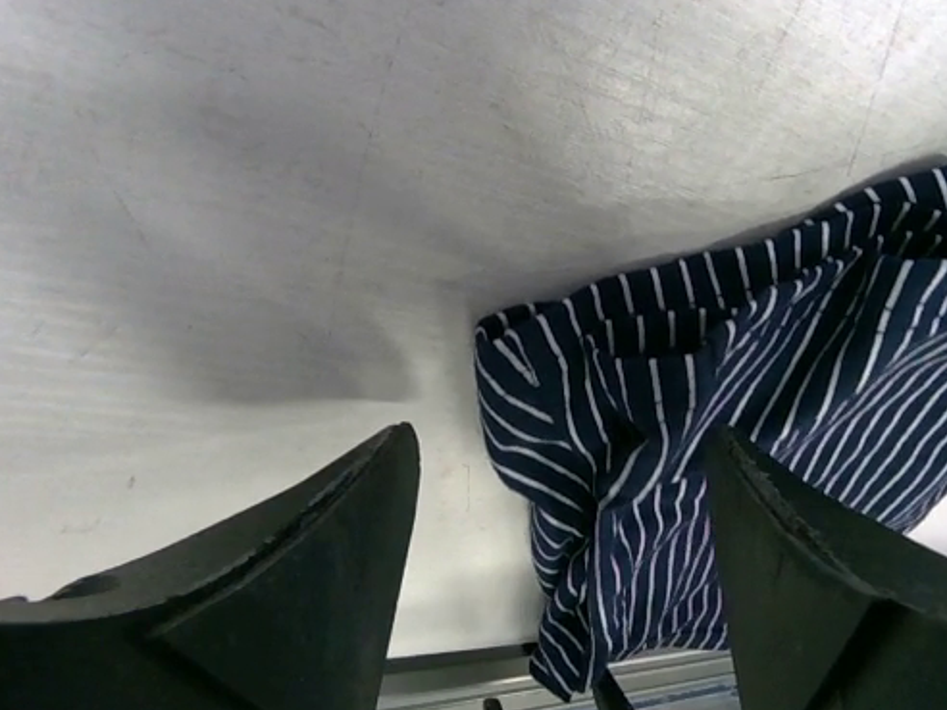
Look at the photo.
### Along the gripper's pointing direction, how far is the fingertip plane from the striped cloth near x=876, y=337? Reply in plain English.
Ignoring sideways offset, the striped cloth is ahead of the fingertips along the gripper's pointing direction by 2.6cm.

### Is the gripper more to the left than the striped cloth is? Reply YES or NO.
YES

